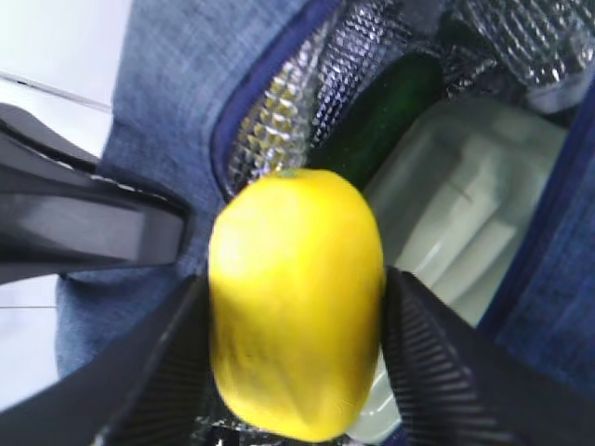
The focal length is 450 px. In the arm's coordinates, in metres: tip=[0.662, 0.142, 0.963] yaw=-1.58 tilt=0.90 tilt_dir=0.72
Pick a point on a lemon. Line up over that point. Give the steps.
Lemon: at (296, 301)
Going straight down, the gripper lands at: (295, 301)
Gap right in the image ≈ 0.013 m
Gap up in the image ≈ 0.000 m
Image right, in the arm's axes = (cos(yaw), sin(yaw)) = (cos(-1.58), sin(-1.58)) = (-0.009, -1.000)
Image up, in the arm's axes = (-sin(yaw), cos(yaw)) = (1.000, -0.009)
Move = gap right * image right + gap up * image up = 0.013 * (-0.009, -1.000) + 0.000 * (1.000, -0.009) = (0.000, -0.013) m
New position = tip + move = (0.662, 0.142) + (0.000, -0.013) = (0.662, 0.129) m
Length of the move = sqrt(0.000^2 + (-0.013)^2) = 0.013 m
Lined up before the move (within 0.02 m)? 0.013 < 0.02, so yes
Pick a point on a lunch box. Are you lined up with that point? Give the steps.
Lunch box: at (456, 224)
Going straight down, the gripper lands at: (295, 301)
Gap right in the image ≈ 0.020 m
Gap up in the image ≈ 0.026 m
Image right, in the arm's axes = (cos(yaw), sin(yaw)) = (cos(-1.58), sin(-1.58)) = (-0.009, -1.000)
Image up, in the arm's axes = (-sin(yaw), cos(yaw)) = (1.000, -0.009)
Move = gap right * image right + gap up * image up = 0.020 * (-0.009, -1.000) + 0.026 * (1.000, -0.009) = (0.026, -0.020) m
New position = tip + move = (0.662, 0.142) + (0.026, -0.020) = (0.688, 0.122) m
Length of the move = sqrt(0.026^2 + (-0.020)^2) = 0.033 m
Lined up (within 0.02 m)? 0.033 >= 0.02, so no
